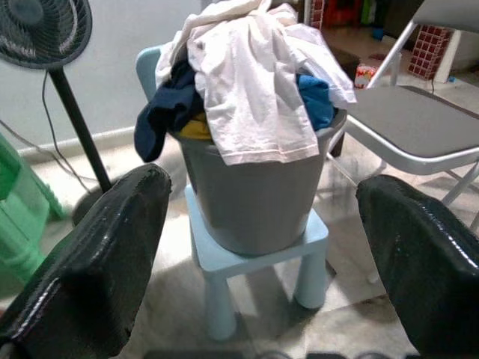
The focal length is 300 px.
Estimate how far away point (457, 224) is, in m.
0.067
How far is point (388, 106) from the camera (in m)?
0.909
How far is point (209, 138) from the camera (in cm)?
43.2
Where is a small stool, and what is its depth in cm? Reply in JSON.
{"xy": [218, 263], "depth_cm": 62.0}
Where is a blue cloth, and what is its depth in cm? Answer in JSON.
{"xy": [313, 89], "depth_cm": 43.2}
